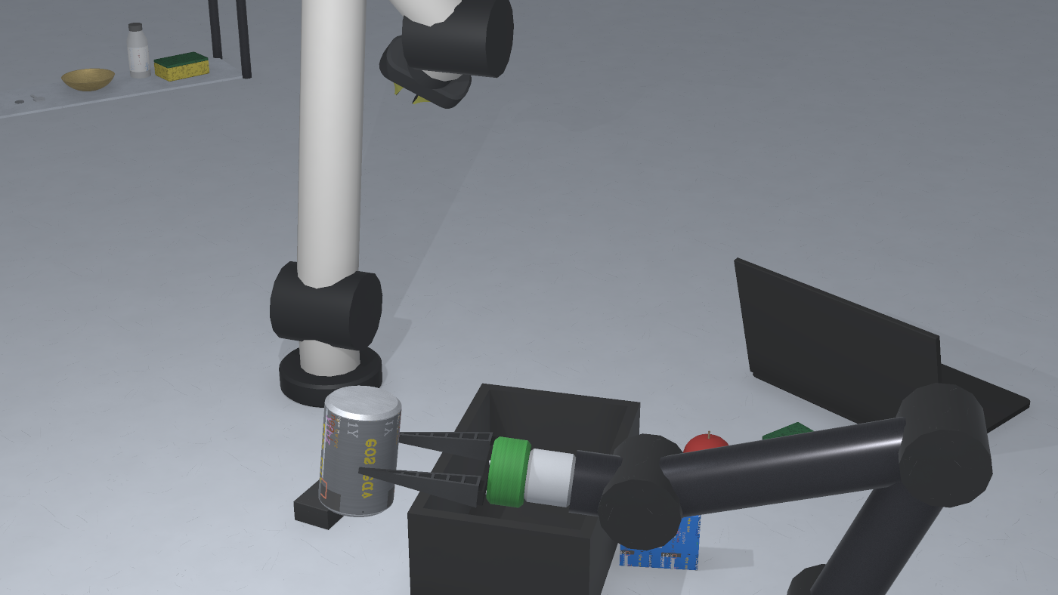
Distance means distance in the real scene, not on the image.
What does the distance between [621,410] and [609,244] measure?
785 mm

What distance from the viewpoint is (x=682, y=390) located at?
2.10 meters

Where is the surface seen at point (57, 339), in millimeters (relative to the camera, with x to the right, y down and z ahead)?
(-705, 63, 2241)

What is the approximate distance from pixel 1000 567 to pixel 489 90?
6.314 feet

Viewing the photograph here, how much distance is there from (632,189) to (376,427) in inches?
57.68

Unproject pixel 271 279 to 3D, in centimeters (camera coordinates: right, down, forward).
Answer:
(-41.8, -2.9, 243.6)

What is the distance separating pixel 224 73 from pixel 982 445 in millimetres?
2516

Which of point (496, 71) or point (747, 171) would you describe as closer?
point (496, 71)

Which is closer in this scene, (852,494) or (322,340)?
(852,494)

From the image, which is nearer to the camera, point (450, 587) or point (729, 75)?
point (450, 587)

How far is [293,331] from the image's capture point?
80.19 inches

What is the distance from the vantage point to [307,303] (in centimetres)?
201.3

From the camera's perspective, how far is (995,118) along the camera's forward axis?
3.19 m

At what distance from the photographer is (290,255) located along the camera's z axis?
2525mm

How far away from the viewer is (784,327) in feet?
6.63

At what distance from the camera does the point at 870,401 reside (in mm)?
1970

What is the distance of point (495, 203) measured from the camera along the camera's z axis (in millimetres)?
2742
